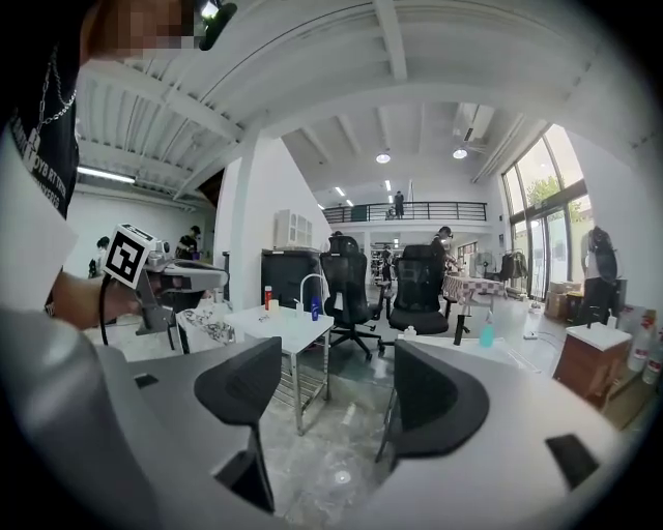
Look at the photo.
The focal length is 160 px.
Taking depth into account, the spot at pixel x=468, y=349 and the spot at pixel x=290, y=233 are 2.91 metres apart.
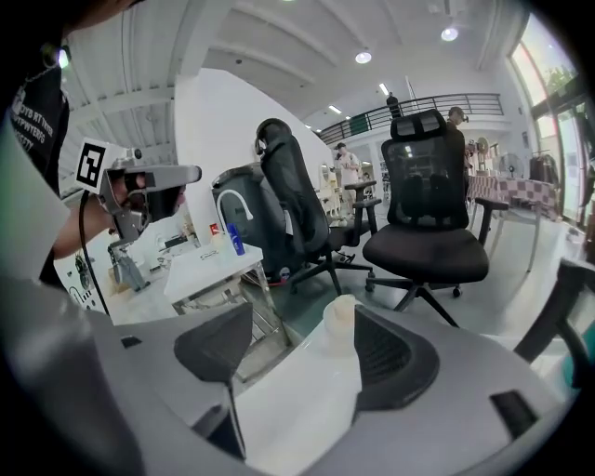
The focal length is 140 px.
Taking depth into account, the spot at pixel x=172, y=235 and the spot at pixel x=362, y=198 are 2.77 metres apart.
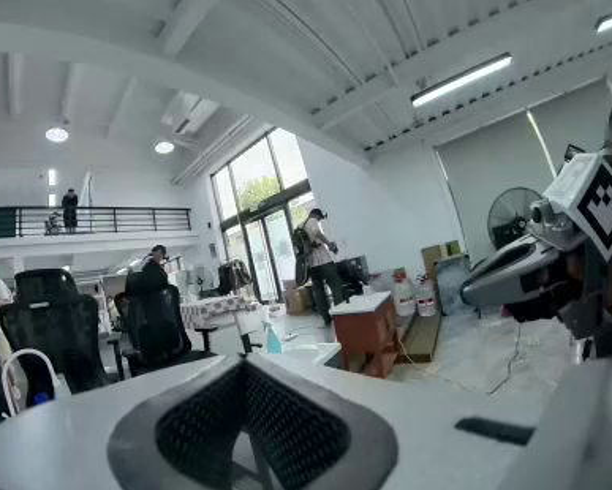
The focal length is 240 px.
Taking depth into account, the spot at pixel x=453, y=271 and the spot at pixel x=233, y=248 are 5.25 metres apart.
